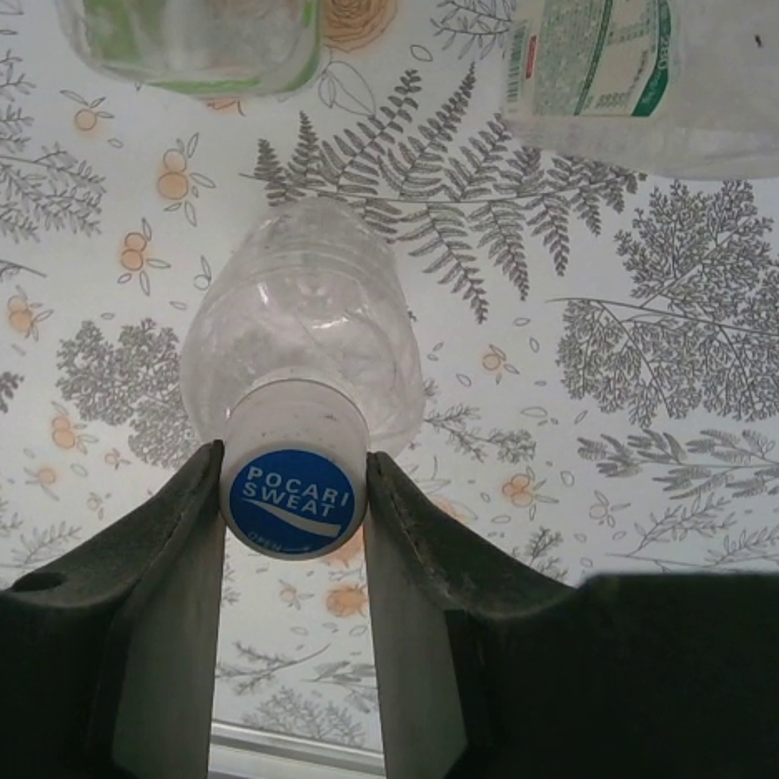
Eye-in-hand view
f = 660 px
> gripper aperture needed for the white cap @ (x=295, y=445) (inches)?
1.1 in.
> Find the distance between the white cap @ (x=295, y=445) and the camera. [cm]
12.3 cm.
